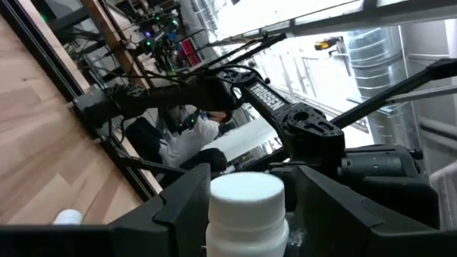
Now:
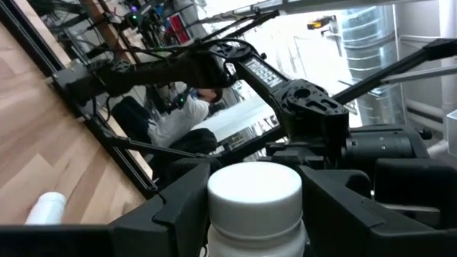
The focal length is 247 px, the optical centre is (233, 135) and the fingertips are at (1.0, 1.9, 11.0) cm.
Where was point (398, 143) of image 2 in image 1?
[390, 162]
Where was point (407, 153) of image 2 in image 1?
[397, 172]
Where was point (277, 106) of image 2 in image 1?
[278, 128]
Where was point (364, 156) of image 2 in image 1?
[358, 175]
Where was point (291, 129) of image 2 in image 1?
[293, 149]
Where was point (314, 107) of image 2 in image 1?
[312, 129]
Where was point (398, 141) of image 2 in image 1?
[389, 161]
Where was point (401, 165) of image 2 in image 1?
[384, 182]
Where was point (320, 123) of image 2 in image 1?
[318, 144]
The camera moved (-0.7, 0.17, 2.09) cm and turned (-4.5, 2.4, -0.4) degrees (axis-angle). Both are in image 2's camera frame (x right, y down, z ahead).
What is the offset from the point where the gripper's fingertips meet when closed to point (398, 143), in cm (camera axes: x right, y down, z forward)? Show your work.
Same point in image 1: (390, 162)
Lens distortion: small
With the camera's turn undone = (390, 162) rotated by (4.5, -2.4, 0.4) degrees = (375, 143)
Parallax in x = 375 - 398 = -23 px
Pixels from centre = 375 - 233 = 142 px
Depth = (focal length * move right - pixels from centre * move ahead) / parallax = (247 * (-0.7) - 142 * 2.09) / (-23) = (-172.9 - 296.78) / (-23) = -469.68 / (-23) = 20.4 cm
Right of the camera ~ 13.8 cm
Down from the camera ~ 0.7 cm
From the fingertips = (right, down, depth) - fingertips = (13.8, 0.7, 20.4) - (1.0, 1.9, 11.0) = (12.8, -1.2, 9.4) cm
Between the fingers? no
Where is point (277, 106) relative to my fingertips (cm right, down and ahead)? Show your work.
Same point in image 1: (278, 128)
Lens distortion: small
With the camera's turn undone = (278, 128) rotated by (4.5, -2.4, 0.4) degrees = (268, 109)
Parallax in x = 268 - 277 = -9 px, too small to triangulate
Estimated depth ~ 29.8 cm
Right of the camera = (x - centre x) * depth / focal length = (277 - 233) * 29.8 / 247 = 5.3 cm
Down from the camera = (y - centre y) * depth / focal length = (106 - 135) * 29.8 / 247 = -3.5 cm
From the fingertips = (right, down, depth) - fingertips = (5.3, -3.5, 29.8) - (1.0, 1.9, 11.0) = (4.3, -5.4, 18.8) cm
Between the fingers? no
